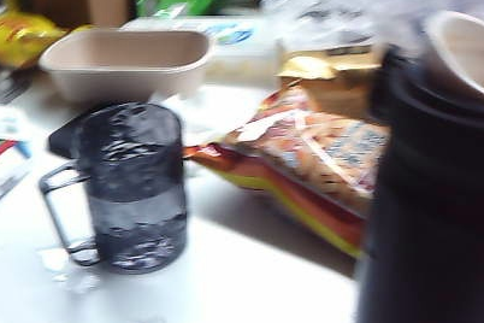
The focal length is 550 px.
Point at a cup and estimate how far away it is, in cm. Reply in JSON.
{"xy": [128, 133], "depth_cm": 40.0}
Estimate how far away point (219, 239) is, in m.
0.407
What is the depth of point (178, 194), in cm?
36.8
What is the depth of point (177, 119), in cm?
37.1
